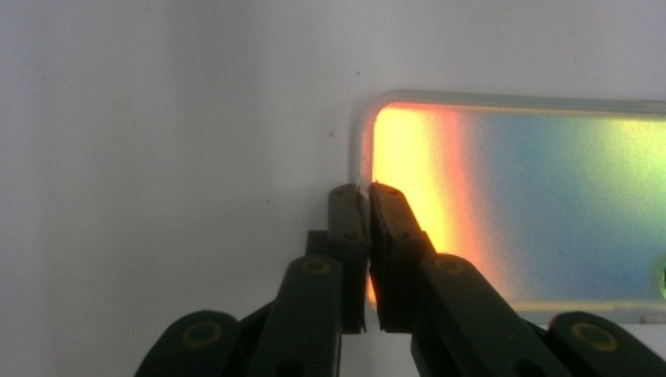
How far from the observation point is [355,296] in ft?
0.238

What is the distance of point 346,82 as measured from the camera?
112 mm

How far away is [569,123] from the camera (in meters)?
0.122

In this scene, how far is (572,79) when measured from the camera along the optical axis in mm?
120

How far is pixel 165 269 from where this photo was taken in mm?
111

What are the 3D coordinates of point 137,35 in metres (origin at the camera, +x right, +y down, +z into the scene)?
(-0.060, -0.047, 0.105)

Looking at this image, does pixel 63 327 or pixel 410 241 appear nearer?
pixel 410 241

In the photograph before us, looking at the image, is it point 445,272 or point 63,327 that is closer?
point 445,272

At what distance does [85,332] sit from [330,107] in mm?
108

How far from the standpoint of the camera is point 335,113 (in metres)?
0.113

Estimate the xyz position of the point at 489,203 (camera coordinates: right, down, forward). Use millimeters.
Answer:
(56, 5, 122)

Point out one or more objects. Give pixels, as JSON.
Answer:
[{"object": "iridescent clear phone case", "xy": [536, 195]}]

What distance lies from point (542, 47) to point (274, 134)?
0.098 metres

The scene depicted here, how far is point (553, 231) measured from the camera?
0.358 ft

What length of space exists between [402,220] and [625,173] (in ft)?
0.345

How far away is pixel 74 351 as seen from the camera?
0.110 meters

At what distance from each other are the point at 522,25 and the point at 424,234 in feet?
0.299
